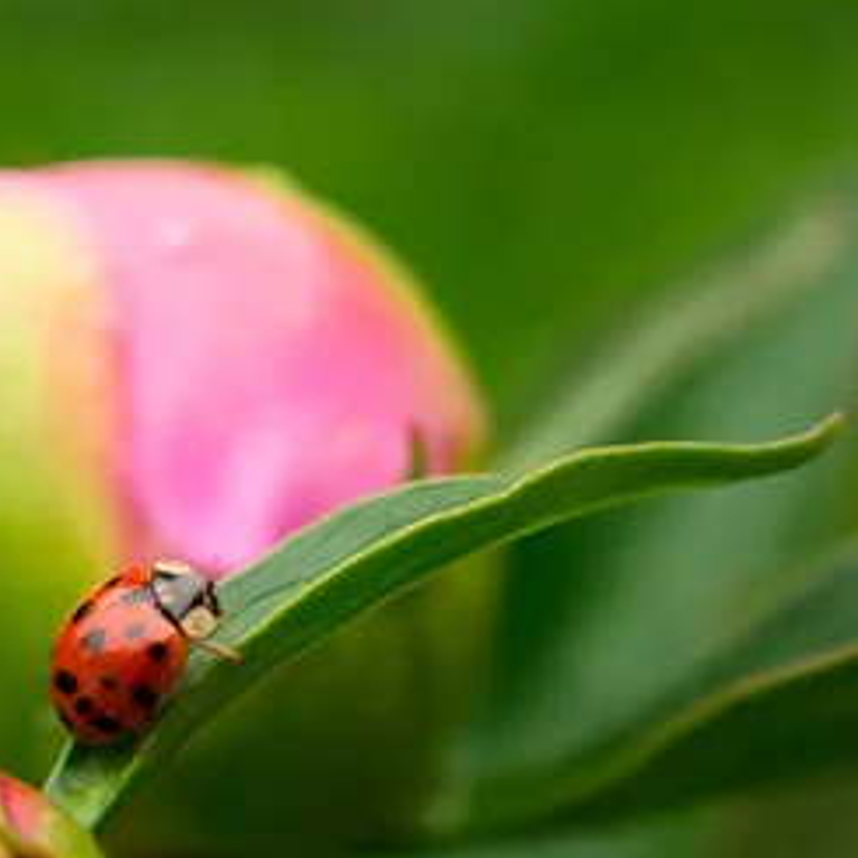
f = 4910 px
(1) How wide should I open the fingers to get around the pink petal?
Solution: approx. 1.6 cm
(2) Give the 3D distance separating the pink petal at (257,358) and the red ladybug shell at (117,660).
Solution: approx. 2.7 cm
